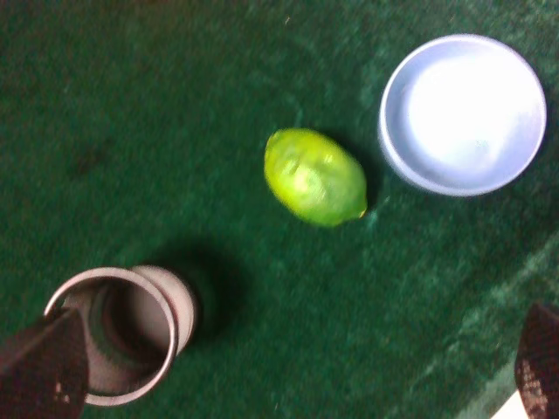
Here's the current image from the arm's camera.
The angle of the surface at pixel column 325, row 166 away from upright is 76°.
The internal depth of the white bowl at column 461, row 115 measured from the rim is 55 mm.
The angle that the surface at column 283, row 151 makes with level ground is 32°.
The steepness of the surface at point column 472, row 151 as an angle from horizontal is 6°.
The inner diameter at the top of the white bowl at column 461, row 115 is 106 mm.
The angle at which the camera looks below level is 87°.
